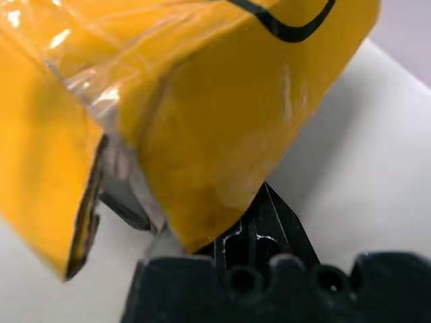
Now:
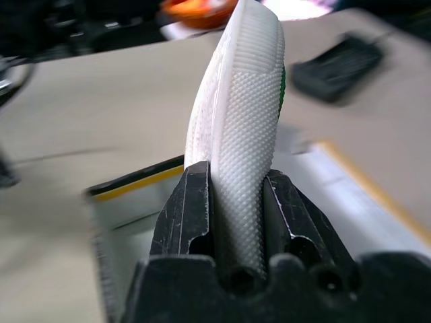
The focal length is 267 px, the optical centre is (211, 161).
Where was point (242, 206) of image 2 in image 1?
moved
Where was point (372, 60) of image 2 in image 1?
out of view
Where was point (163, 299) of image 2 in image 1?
on the gripper
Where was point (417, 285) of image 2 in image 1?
on the gripper
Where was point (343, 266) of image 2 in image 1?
on the gripper
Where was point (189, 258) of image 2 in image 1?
on the gripper
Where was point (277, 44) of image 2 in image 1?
moved
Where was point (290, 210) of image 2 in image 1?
on the gripper
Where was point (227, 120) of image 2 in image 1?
moved
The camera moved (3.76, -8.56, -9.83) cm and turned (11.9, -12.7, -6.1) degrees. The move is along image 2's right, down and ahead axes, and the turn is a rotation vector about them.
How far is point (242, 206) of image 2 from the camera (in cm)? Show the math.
Same point in image 1: it moved, so can't triangulate
Depth by eye: about 7.9 cm
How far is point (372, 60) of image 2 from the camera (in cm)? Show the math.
Same point in image 1: out of view, so can't triangulate
Depth by eye: about 43.7 cm
